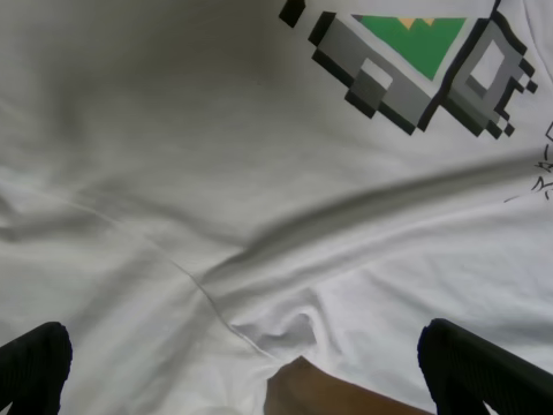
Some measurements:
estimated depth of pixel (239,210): 0.19m
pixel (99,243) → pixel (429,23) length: 0.21m
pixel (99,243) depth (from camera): 0.17m
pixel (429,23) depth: 0.21m
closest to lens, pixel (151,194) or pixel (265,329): pixel (151,194)
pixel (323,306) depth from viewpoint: 0.21m
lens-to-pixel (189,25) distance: 0.17m
